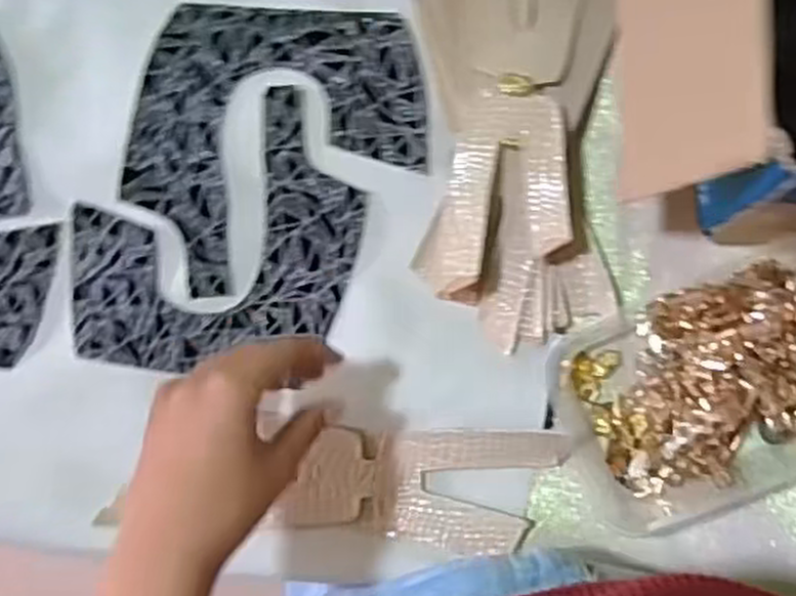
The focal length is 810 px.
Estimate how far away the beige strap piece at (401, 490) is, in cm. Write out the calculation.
Endpoints: (270, 517), (531, 523)
True size ≈ 15.8 cm
Size in pixels = √((531 − 270)² + (523 − 517)²) = 261 px
Distance = focal length × true size / size in pixels = 810 × 15.8 / 261 = 49.0 cm
